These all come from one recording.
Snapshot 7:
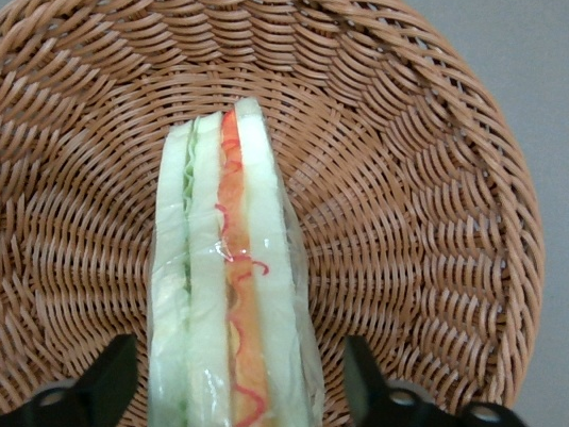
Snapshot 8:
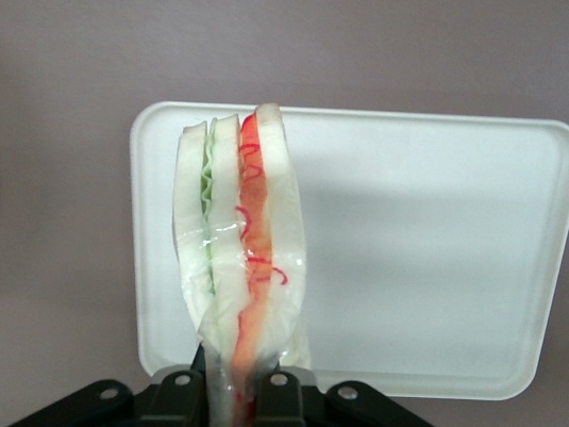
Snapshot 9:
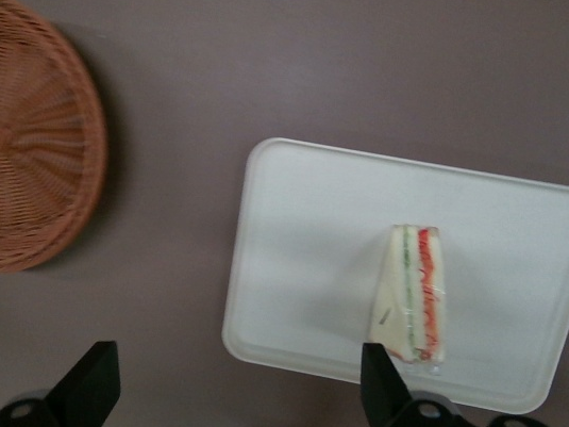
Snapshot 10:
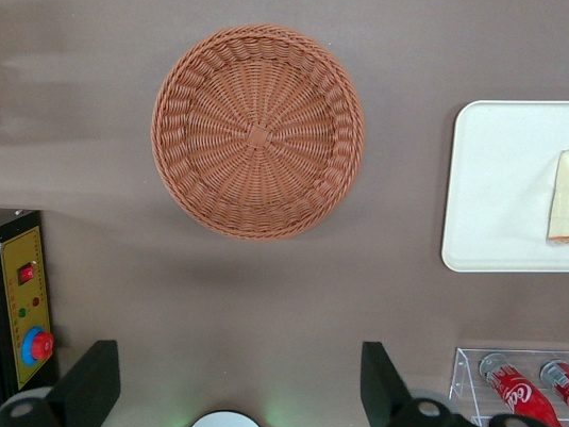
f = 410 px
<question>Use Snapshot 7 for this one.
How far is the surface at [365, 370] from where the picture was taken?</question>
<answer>4.9 inches</answer>
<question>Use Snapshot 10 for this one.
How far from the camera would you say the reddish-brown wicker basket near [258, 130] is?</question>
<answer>23.8 inches</answer>
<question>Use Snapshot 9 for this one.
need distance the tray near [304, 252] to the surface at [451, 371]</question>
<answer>8.7 inches</answer>
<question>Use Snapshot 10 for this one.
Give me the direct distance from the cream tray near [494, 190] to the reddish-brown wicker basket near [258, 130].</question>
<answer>14.6 inches</answer>
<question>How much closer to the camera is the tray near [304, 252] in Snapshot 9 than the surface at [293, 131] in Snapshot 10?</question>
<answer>5.2 inches</answer>
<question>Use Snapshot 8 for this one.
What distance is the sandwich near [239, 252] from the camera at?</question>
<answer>5.8 inches</answer>
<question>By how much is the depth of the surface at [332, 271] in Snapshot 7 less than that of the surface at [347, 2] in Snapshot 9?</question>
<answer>8.1 inches</answer>
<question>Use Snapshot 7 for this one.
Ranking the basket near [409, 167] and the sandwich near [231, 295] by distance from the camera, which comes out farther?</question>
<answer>The basket</answer>
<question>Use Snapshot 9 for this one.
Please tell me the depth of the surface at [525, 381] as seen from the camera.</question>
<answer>18.8 inches</answer>
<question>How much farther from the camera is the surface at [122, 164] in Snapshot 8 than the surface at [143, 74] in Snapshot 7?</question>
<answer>5.9 inches</answer>
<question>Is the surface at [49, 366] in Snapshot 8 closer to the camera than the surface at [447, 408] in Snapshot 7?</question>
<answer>No</answer>
